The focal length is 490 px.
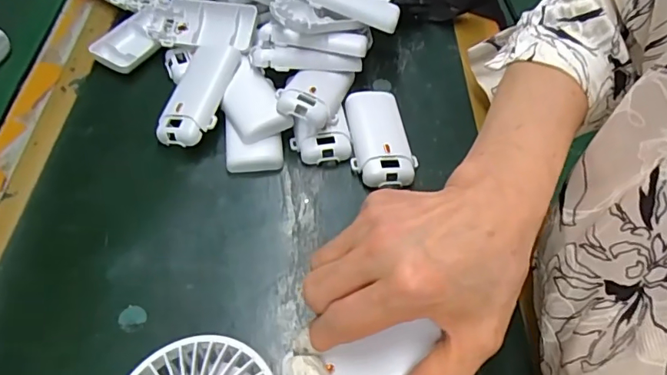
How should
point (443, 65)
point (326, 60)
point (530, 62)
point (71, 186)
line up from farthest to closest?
point (443, 65)
point (326, 60)
point (71, 186)
point (530, 62)

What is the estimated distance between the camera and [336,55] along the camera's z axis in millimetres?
410

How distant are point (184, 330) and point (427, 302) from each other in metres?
0.17

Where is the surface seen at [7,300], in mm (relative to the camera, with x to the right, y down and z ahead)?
(-206, 71, 308)

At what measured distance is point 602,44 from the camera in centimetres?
29.1

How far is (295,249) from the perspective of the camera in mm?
340

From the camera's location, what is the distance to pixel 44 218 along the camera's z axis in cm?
34.6

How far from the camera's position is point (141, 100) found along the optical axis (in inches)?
16.44

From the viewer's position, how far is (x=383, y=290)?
21.3cm

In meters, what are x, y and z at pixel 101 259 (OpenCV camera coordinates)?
(-0.156, 0.048, 0.328)

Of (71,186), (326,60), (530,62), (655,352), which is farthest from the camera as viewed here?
(326,60)

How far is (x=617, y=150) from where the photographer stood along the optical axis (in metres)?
0.24

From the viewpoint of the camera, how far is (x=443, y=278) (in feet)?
0.68

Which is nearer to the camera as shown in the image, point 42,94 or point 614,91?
point 614,91

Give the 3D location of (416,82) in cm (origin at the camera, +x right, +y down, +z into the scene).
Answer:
(7.6, -9.6, 44.6)

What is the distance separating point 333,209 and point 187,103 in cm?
14.0

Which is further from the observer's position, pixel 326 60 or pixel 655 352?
pixel 326 60

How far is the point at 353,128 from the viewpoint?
1.340 feet

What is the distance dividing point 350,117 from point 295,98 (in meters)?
0.06

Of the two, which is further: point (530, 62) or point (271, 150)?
point (271, 150)

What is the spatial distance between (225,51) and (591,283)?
0.32 meters

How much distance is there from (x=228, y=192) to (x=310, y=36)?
0.483ft

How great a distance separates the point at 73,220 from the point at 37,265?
0.04m
